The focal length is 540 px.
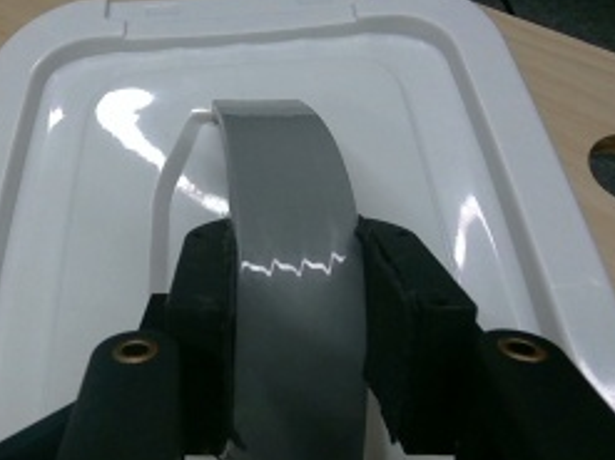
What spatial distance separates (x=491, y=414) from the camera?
0.219 ft

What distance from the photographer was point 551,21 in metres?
1.32

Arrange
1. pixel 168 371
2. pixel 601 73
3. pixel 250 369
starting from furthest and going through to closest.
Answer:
1. pixel 601 73
2. pixel 250 369
3. pixel 168 371

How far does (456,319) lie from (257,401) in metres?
0.03

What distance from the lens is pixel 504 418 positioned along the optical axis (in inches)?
2.48

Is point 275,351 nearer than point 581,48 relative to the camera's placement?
Yes

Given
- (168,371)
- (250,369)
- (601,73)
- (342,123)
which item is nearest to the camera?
(168,371)

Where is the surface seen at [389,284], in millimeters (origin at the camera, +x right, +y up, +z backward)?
(12, -8, -83)

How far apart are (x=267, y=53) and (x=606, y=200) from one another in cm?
21.4

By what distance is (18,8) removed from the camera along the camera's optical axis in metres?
0.37

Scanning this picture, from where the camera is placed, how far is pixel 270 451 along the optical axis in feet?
0.29

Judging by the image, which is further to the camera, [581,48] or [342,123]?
[581,48]

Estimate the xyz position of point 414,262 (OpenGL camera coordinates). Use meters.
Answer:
(0.016, -0.005, -0.087)

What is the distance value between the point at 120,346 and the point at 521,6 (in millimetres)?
1481

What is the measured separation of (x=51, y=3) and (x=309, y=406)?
395mm

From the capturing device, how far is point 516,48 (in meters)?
0.36

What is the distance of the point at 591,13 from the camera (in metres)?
1.33

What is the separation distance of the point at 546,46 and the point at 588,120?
0.208ft

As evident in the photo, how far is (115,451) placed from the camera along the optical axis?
0.05 metres

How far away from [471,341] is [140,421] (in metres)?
0.04

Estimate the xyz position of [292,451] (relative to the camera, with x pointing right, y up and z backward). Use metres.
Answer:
(-0.003, -0.036, -0.089)

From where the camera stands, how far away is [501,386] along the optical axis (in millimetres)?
66

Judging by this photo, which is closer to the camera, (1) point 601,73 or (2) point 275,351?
(2) point 275,351
